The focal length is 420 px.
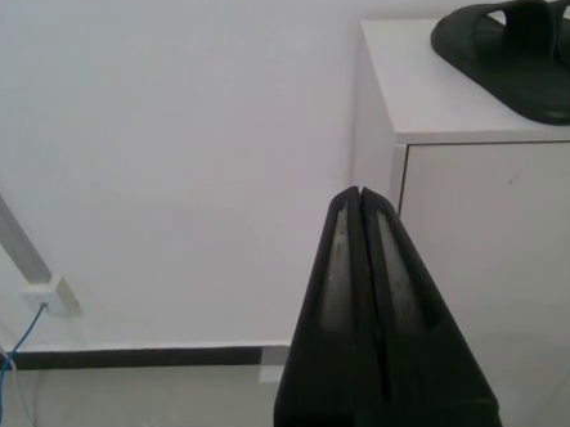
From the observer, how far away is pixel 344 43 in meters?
0.49

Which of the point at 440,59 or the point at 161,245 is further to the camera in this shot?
the point at 161,245

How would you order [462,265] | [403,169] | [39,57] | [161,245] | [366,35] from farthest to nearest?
[161,245] → [39,57] → [366,35] → [462,265] → [403,169]

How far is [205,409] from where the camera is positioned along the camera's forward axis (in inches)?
33.42

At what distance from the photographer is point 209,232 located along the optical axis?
676 millimetres

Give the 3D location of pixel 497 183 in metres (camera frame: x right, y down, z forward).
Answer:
(0.148, -0.021, 0.282)

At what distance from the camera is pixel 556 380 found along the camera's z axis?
479mm

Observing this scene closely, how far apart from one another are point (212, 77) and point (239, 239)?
26.4 centimetres

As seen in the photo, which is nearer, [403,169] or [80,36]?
[403,169]

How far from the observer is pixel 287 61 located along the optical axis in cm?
50.4

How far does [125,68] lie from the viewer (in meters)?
0.52

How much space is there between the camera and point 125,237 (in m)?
0.69

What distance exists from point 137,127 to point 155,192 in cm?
10.2

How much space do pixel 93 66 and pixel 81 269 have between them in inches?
14.40

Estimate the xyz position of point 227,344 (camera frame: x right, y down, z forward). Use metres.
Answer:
(-0.117, 0.266, 0.871)

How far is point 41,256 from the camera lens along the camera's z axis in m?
0.72

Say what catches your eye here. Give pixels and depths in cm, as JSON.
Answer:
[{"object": "cabinet", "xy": [520, 203], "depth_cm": 29.4}]

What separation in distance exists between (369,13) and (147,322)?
668 mm
